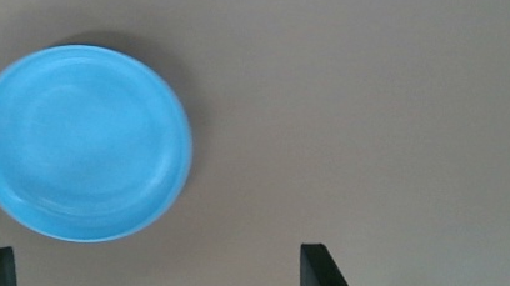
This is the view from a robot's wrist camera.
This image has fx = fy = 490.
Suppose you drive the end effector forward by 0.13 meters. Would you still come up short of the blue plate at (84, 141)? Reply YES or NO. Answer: YES
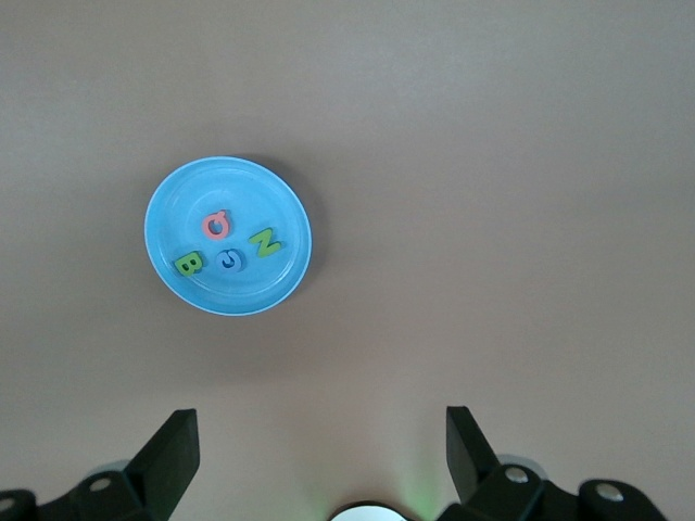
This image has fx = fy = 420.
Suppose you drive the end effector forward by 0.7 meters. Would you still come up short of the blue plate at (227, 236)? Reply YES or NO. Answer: NO
